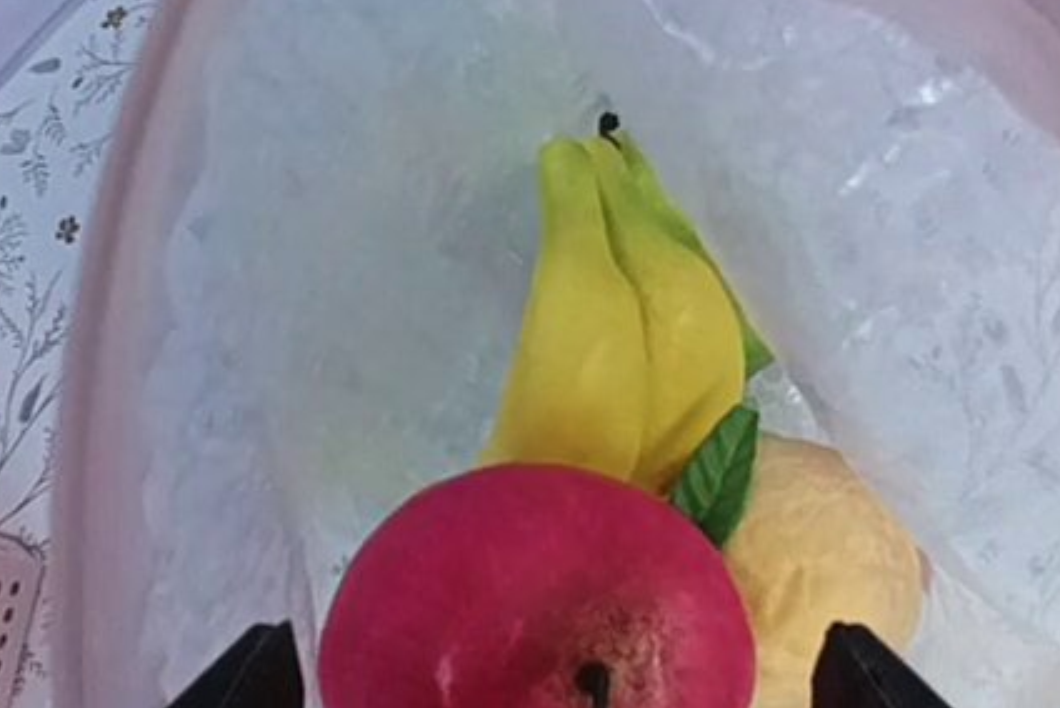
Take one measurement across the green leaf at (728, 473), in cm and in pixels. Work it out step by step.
Real span ≈ 1.4 cm
Edge pixels: (698, 451), (749, 488)
Span in pixels = √((749 − 698)² + (488 − 451)²) = 63 px
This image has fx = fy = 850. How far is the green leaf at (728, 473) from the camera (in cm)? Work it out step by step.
Distance = focal length × real span ÷ span in pixels = 850 × 1.4 ÷ 63 = 18.9 cm
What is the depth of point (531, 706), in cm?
11.3
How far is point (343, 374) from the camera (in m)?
0.387
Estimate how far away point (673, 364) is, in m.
0.193
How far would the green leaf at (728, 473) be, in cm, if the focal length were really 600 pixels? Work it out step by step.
Distance = focal length × real span ÷ span in pixels = 600 × 1.4 ÷ 63 = 13.3 cm
